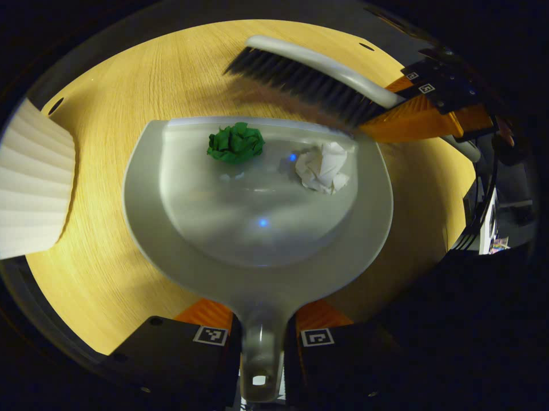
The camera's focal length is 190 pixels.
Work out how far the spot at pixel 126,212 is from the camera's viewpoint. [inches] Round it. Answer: I'd say 4 inches.
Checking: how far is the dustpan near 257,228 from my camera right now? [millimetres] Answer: That's 156 millimetres.
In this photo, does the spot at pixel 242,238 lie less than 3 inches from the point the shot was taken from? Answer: nope
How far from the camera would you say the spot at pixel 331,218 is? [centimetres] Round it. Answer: Its depth is about 16 centimetres.
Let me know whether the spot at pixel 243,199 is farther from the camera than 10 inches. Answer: nope
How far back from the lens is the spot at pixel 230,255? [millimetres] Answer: The camera is 148 millimetres from the spot at pixel 230,255.
